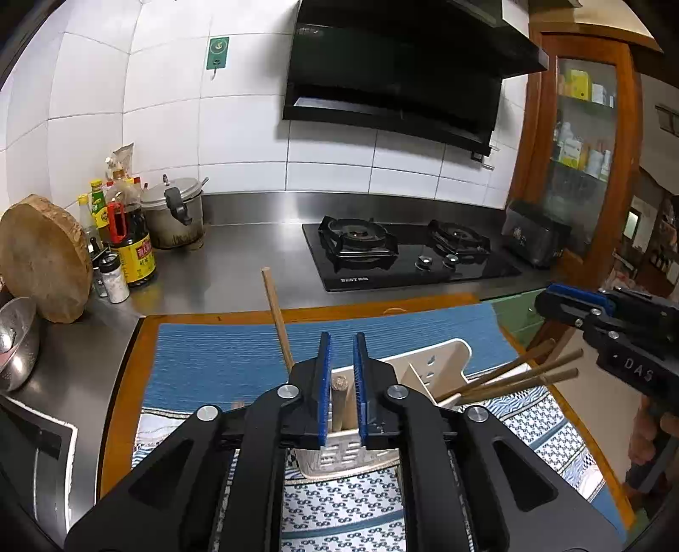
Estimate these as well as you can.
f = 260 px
Quick one: depth of the blue mat at (221, 361), in inches?

14.3 inches.

Less than 6.5 inches between the lens and the white utensil caddy at (441, 361)? (yes/no)

No.

Estimate depth: the point at (257, 138). In inches, please.

31.1 inches.

What's the distance to the point at (477, 223) from the camera position, in inches?

47.4 inches.

Check which of the point at (276, 116) and the point at (126, 337) is farther from the camera.

The point at (276, 116).

